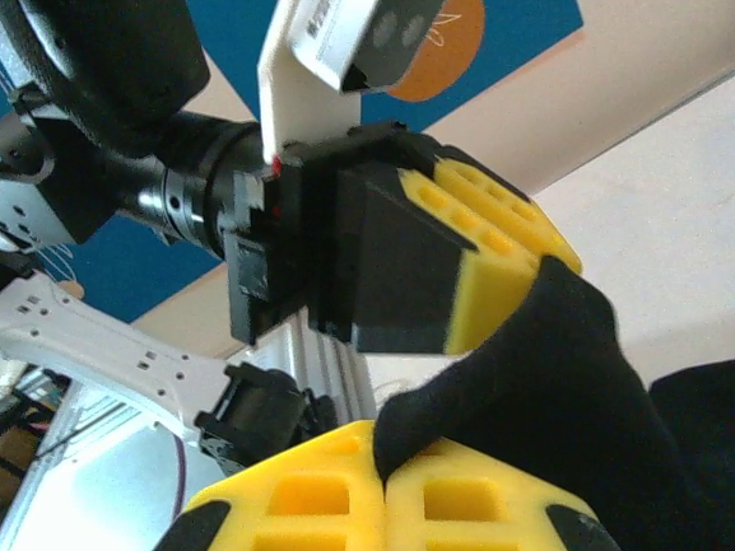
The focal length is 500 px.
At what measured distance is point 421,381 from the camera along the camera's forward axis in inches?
20.45

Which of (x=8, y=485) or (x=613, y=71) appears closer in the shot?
(x=613, y=71)

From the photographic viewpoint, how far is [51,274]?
673 mm

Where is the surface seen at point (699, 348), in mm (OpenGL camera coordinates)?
(261, -57, -383)

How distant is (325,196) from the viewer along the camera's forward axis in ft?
0.51

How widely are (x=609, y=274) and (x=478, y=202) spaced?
1.230ft

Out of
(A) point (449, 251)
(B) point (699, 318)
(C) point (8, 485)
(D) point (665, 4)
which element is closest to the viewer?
(A) point (449, 251)

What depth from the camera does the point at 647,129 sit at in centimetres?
61.4

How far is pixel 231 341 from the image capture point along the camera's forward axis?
0.78 m

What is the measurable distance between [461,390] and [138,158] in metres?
0.17

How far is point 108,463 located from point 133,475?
81mm

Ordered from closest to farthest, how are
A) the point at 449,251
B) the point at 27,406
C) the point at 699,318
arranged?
1. the point at 449,251
2. the point at 699,318
3. the point at 27,406

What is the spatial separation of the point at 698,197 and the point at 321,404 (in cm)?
45.6

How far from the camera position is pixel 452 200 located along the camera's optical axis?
15.4cm

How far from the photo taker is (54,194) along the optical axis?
0.21 m

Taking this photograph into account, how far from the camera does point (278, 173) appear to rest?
15.3 centimetres

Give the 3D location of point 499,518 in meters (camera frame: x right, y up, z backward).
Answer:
(0.018, -0.032, -0.066)

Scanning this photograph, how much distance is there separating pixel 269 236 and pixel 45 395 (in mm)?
1230

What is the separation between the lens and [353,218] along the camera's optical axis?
152mm

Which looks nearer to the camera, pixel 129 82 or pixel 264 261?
pixel 264 261

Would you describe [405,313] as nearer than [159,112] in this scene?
Yes

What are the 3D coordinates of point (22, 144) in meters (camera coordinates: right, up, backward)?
(-0.152, 0.058, -0.221)

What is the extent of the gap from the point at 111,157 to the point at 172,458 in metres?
0.55
